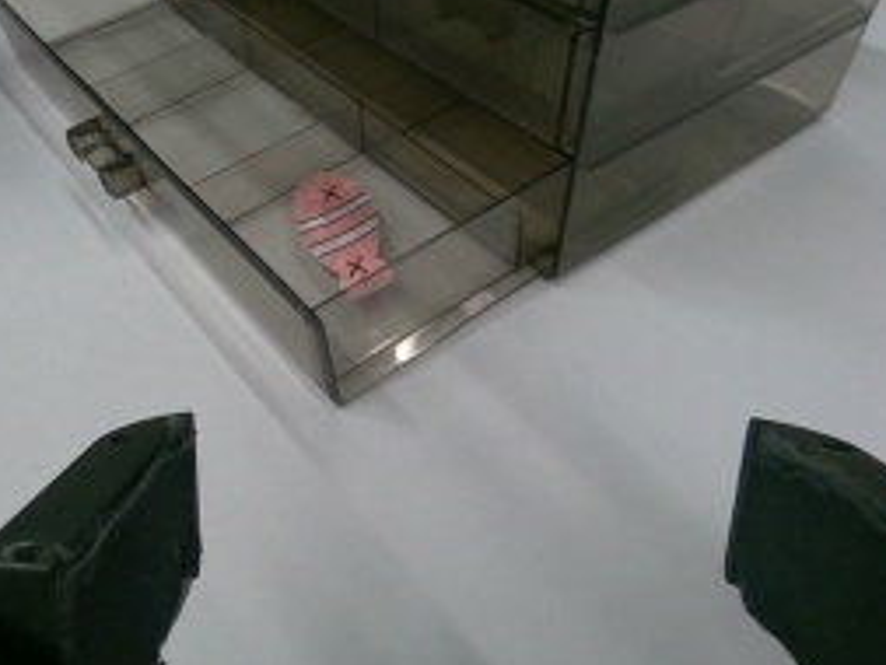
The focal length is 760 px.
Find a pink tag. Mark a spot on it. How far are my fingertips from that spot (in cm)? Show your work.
Where the fingertips would meet: at (447, 446), depth: about 11.2 cm
Pink tag: at (334, 208), depth: about 22.4 cm
Ahead = object depth - fingertip depth = 22.4 - 11.2 = 11.2 cm
Right of the fingertips: about -2.4 cm
Down from the fingertips: about -6.4 cm
Total distance = sqrt(ahead^2 + right^2 + down^2) = sqrt(11.2^2 + (-2.4)^2 + (-6.4)^2) = 13.1 cm
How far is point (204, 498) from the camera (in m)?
0.174
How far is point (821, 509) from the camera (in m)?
0.081
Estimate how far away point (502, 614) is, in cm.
15.4
